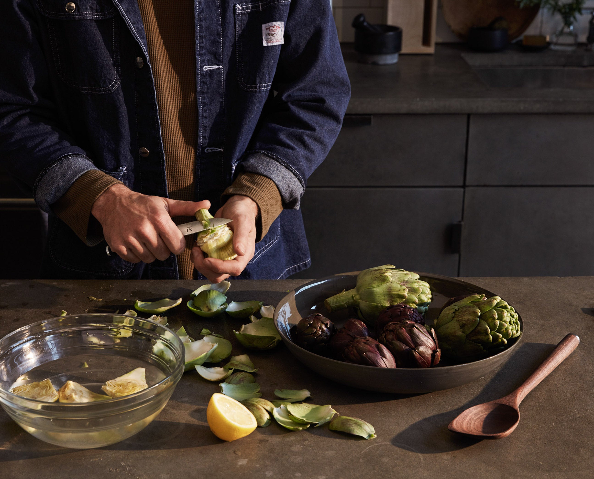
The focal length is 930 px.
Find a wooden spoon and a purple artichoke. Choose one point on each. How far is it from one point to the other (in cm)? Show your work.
Wooden spoon: at (509, 405), depth ≈ 119.2 cm
Purple artichoke: at (411, 344), depth ≈ 121.1 cm
Difference in the image plane ≈ 14.4 cm
Depth difference = 121.1 - 119.2 = 1.9 cm
Distance = sqrt(difference in the image plane^2 + depth difference^2) = sqrt(14.4^2 + 1.9^2) = 14.5 cm
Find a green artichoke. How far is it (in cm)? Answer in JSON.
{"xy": [382, 292], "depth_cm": 133.4}
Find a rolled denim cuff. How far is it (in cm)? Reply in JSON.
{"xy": [277, 175], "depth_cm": 165.3}
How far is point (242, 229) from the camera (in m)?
1.492
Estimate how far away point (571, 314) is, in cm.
142.8
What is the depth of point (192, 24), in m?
1.645
